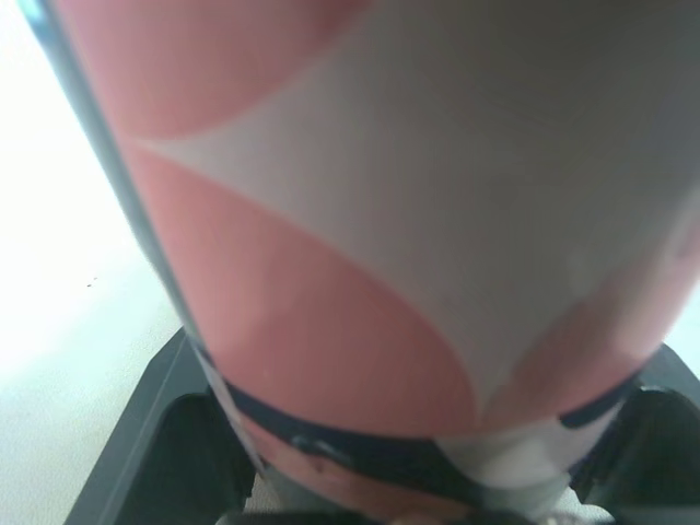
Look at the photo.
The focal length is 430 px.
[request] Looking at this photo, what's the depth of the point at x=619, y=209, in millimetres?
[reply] The depth is 43 mm.
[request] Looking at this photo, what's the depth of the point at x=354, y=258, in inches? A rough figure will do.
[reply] 2 in or so.
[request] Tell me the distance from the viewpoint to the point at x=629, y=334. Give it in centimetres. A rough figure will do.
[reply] Depth: 5 cm.
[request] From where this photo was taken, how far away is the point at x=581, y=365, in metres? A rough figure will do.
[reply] Approximately 0.05 m.
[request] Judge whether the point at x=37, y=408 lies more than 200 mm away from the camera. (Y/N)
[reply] N
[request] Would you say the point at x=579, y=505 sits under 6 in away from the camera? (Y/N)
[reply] Y
